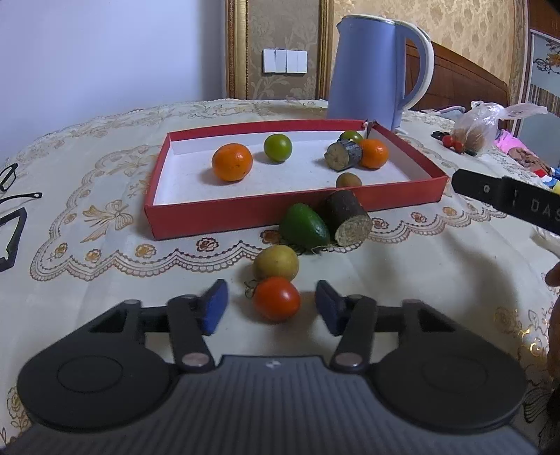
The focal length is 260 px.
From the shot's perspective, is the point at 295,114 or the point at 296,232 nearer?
the point at 296,232

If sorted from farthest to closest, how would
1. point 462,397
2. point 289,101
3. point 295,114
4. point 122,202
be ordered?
point 289,101 → point 295,114 → point 122,202 → point 462,397

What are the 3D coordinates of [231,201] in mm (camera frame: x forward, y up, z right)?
(196, 15, -32)

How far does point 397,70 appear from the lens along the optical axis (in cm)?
36.9

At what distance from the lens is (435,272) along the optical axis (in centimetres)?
18.1

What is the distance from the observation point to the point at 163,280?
17.3 centimetres

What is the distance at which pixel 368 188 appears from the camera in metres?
0.22

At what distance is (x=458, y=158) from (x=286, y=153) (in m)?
0.35

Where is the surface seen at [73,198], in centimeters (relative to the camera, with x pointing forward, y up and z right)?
(25.5, 2.9, -24.8)

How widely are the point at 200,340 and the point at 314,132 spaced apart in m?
0.36

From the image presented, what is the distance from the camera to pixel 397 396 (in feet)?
0.14

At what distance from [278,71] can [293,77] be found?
0.07 meters

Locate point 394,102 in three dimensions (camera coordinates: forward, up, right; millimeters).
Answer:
(403, 218, 221)

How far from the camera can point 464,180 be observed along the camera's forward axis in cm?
15.3

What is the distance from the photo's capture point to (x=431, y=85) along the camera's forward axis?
103.5 centimetres

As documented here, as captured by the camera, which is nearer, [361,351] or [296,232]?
[361,351]

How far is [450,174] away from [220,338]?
38.8cm

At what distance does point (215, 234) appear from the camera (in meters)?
0.21

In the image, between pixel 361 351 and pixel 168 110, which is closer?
pixel 361 351

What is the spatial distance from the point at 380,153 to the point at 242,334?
0.879ft

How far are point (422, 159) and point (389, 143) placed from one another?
0.241ft

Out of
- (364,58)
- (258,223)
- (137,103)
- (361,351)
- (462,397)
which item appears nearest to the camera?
(462,397)

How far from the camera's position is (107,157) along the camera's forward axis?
0.35 metres
